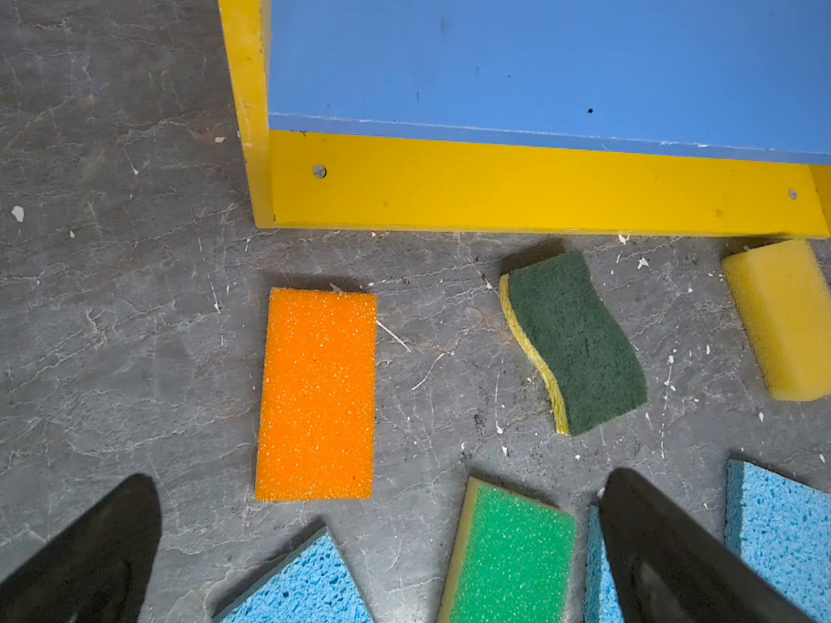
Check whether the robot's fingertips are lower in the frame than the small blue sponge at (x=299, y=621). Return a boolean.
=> False.
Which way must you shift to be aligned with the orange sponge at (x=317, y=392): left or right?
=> Hmm, left.
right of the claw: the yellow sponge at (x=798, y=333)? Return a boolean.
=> True
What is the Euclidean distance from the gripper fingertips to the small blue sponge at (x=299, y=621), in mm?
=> The gap is 217 millimeters.
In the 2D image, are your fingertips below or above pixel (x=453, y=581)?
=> In the 2D image, the fingertips are above pixel (x=453, y=581).
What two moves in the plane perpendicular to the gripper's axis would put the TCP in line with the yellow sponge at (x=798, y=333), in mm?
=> In gripper coordinates, pointing the fingers straight at the yellow sponge at (x=798, y=333) calls for a shift of 322 millimeters to the right and 128 millimeters down.
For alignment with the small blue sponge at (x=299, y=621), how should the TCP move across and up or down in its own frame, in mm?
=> Shift 46 millimeters to the left and 199 millimeters down.
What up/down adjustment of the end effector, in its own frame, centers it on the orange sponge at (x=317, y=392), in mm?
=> In the end effector's frame, the vertical correction needed to align with the orange sponge at (x=317, y=392) is 111 millimeters down.
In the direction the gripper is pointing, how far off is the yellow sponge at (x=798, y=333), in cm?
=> Close to 22.4 centimeters.
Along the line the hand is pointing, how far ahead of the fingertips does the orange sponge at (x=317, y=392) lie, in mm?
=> 148 millimeters or so.
